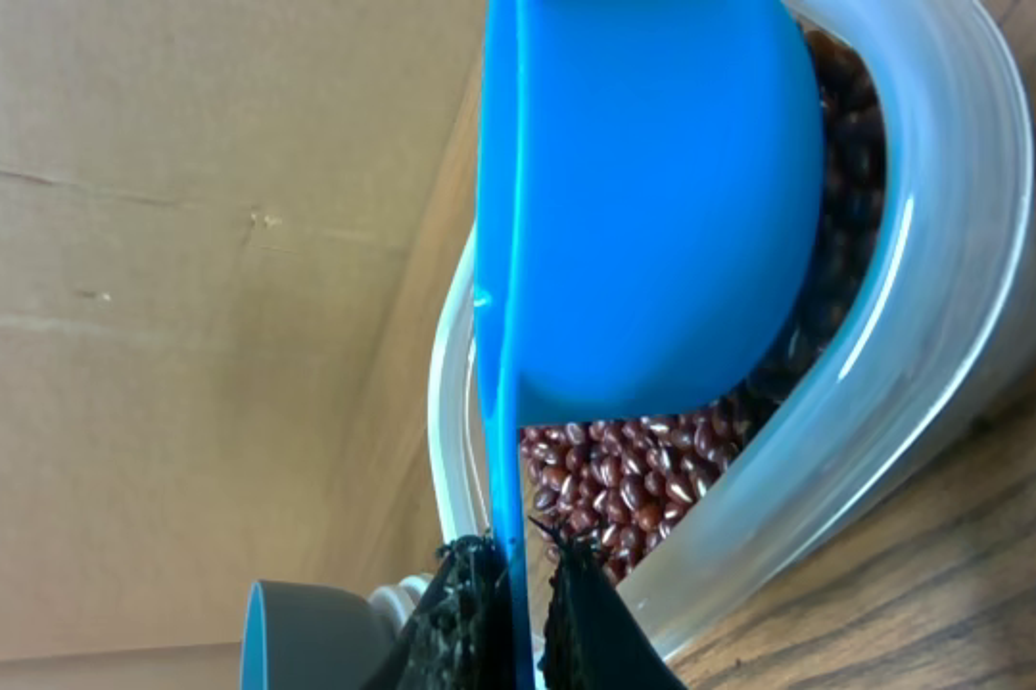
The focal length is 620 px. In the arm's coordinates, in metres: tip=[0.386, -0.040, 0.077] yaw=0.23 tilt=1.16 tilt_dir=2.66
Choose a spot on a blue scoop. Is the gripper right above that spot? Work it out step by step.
Blue scoop: at (651, 137)
Spot straight below the gripper: (880, 545)
Error right in the image ≈ 0.032 m, after correcting for the viewing angle (in raw pixels, the point is left of the landing spot)
Error up in the image ≈ 0.056 m
Image right, in the arm's axes = (cos(yaw), sin(yaw)) = (cos(0.23), sin(0.23)) = (0.974, 0.228)
Image up, in the arm's axes = (-sin(yaw), cos(yaw)) = (-0.228, 0.974)
Move = error right × image right + error up × image up = 0.032 × (0.974, 0.228) + 0.056 × (-0.228, 0.974) = (0.018, 0.062) m
Target = tip + move = (0.386, -0.040) + (0.018, 0.062) = (0.404, 0.022) m
Distance to move = √(0.018² + 0.062²) = 0.065 m
Lined up (within 0.02 m)? 0.065 ≥ 0.02, so no
